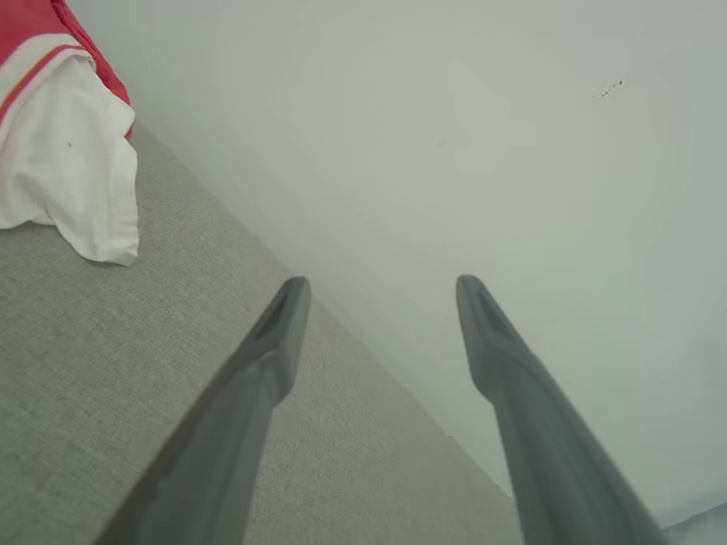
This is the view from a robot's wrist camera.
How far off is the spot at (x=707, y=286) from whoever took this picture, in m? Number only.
0.660
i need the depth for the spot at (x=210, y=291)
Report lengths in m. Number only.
0.323
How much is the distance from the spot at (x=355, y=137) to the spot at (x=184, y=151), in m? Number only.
0.271
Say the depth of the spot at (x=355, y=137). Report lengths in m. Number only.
0.577
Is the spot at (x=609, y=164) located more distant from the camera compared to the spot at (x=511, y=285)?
no
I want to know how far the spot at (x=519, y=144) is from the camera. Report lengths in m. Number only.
0.570
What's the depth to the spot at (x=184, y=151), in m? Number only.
0.600
